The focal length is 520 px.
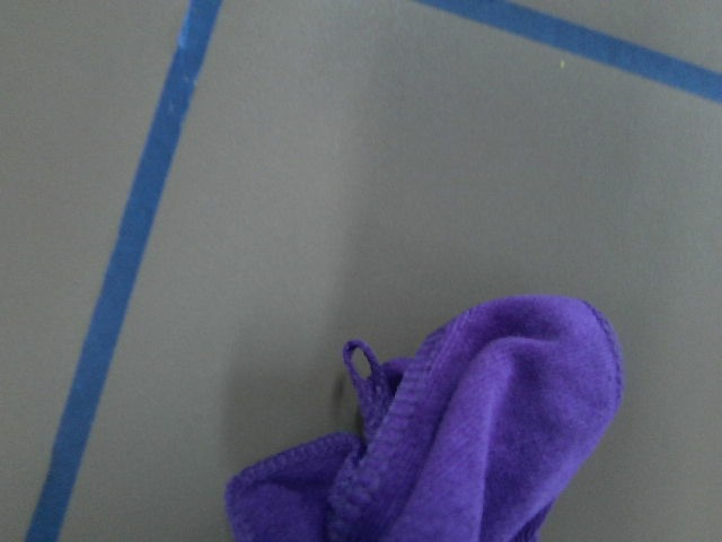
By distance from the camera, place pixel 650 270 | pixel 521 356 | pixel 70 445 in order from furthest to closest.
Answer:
1. pixel 650 270
2. pixel 70 445
3. pixel 521 356

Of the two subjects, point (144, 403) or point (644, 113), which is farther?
point (644, 113)

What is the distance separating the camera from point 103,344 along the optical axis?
0.201 meters

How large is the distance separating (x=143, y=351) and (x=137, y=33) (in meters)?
0.128

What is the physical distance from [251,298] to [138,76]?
0.331 ft

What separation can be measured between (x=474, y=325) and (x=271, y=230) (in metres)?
0.090

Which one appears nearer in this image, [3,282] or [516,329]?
[516,329]

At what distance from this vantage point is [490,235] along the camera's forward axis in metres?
0.214

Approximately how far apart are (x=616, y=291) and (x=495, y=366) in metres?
0.092

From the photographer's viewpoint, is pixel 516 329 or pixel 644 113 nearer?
pixel 516 329

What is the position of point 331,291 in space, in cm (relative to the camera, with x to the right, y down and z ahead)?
(-1.3, 0.9, 20.8)

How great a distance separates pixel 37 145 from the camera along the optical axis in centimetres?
20.6

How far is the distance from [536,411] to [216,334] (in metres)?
0.121

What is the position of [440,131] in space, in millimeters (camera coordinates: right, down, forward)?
(32, -57, 216)

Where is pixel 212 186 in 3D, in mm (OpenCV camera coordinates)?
(-60, -33, 208)

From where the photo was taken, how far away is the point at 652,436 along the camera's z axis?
21.3 centimetres

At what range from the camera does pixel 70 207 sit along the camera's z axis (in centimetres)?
20.5

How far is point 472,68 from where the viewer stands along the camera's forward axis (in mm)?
219

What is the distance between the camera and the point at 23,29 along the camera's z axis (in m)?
0.209

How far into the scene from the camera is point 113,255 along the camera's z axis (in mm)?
204

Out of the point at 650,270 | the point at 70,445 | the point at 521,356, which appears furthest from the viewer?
the point at 650,270

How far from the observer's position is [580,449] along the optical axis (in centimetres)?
15.2

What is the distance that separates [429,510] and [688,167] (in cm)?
18.3
